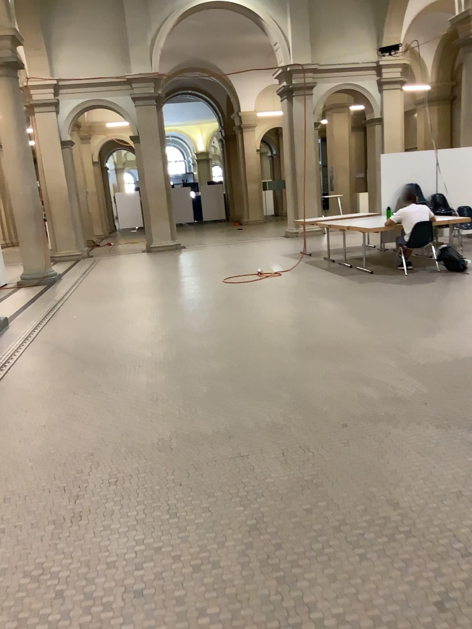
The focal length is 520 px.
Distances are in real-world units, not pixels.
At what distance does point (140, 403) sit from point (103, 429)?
442 millimetres

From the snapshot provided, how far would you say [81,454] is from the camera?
3.18 meters

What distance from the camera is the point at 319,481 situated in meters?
2.67

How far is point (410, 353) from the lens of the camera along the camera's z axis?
439 cm

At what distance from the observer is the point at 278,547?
7.27ft

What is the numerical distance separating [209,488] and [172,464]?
355 mm

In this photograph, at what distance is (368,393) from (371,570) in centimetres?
177

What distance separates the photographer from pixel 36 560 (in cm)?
227

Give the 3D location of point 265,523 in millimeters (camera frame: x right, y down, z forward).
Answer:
(139, 984, 2381)

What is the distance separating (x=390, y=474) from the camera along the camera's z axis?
2678 millimetres

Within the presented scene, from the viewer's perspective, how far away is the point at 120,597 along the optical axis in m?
2.02

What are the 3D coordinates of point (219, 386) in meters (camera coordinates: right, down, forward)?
(-0.13, 0.61, 4.08)

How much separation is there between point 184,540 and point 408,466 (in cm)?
122

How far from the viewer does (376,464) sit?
2.78m

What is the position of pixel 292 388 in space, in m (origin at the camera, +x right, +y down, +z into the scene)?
(0.43, 0.60, 3.91)

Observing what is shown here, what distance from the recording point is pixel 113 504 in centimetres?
263

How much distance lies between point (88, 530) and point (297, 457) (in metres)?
1.16

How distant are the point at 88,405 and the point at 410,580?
2.66 metres
